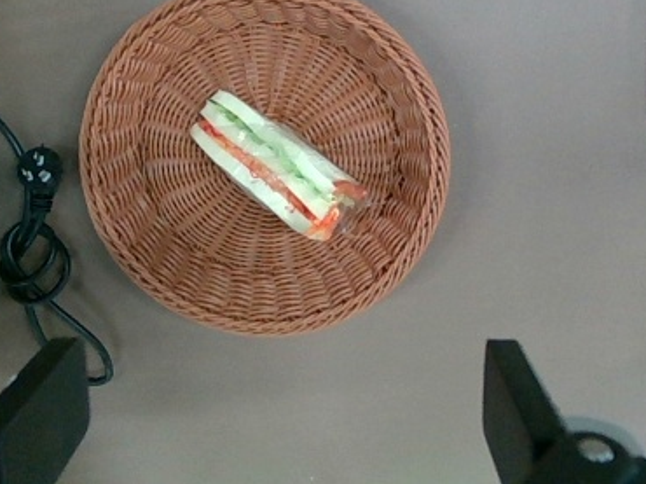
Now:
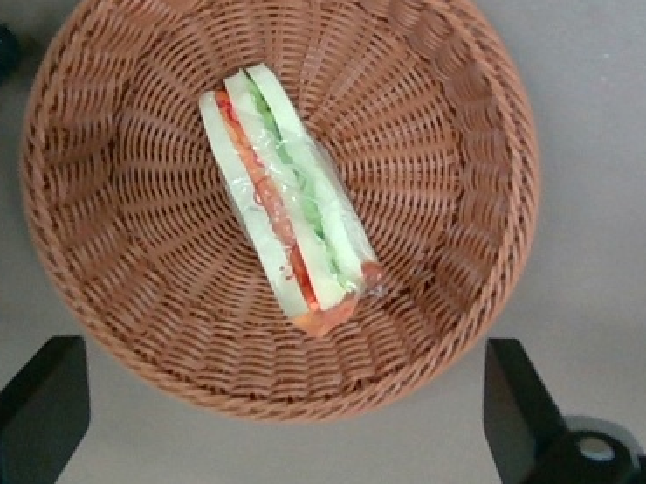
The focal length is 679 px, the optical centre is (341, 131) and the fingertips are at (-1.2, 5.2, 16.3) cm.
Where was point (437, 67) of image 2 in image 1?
[334, 37]
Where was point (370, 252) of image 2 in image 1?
[343, 176]
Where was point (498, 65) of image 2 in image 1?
[367, 19]
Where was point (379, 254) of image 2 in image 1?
[357, 178]
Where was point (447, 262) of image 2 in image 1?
[406, 162]
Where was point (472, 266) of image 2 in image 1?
[419, 156]
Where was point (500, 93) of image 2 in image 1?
[377, 36]
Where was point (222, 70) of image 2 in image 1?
[196, 106]
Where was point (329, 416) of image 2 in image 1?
[374, 300]
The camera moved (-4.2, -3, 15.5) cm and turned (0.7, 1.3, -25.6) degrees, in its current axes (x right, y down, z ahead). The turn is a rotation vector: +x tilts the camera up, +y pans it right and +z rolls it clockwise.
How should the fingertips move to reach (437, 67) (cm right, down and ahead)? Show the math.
Same point in image 1: (334, 37)
Lens distortion: small
Without the rotation = (334, 37) rotated by (-0.7, -1.3, 25.6) degrees = (359, 48)
Parallax in x = 359 - 437 = -78 px
Pixels from centre = 359 - 341 = 18 px
Depth = (focal length × move right - pixels from centre × move ahead) / parallax = (679 × (-4.2) - 18 × 15.5) / (-78) = (-2851.8 - 279) / (-78) = -3130.8 / (-78) = 40.1 cm
Right of the camera = (x - centre x) × depth / focal length = (437 - 341) × 40.1 / 679 = 5.7 cm
Down from the camera = (y - centre y) × depth / focal length = (67 - 131) × 40.1 / 679 = -3.8 cm
Offset = (right, down, depth) - fingertips = (5.7, -3.8, 40.1) - (-1.2, 5.2, 16.3) = (6.9, -9.0, 23.8) cm
If I closed now, would that point be between the fingertips? no
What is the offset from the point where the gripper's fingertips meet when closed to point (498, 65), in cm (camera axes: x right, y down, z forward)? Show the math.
Same point in image 1: (367, 19)
Lens distortion: small
Without the rotation = (367, 19) rotated by (-0.7, -1.3, 25.6) degrees = (396, 46)
Parallax in x = 396 - 498 = -102 px
Pixels from centre = 396 - 341 = 55 px
Depth = (focal length × move right - pixels from centre × move ahead) / parallax = (679 × (-4.2) - 55 × 15.5) / (-102) = (-2851.8 - 852.5) / (-102) = -3704.3 / (-102) = 36.3 cm
Right of the camera = (x - centre x) × depth / focal length = (498 - 341) × 36.3 / 679 = 8.4 cm
Down from the camera = (y - centre y) × depth / focal length = (65 - 131) × 36.3 / 679 = -3.5 cm
Offset = (right, down, depth) - fingertips = (8.4, -3.5, 36.3) - (-1.2, 5.2, 16.3) = (9.6, -8.7, 20.0) cm
If I closed now, would that point be between the fingertips? no
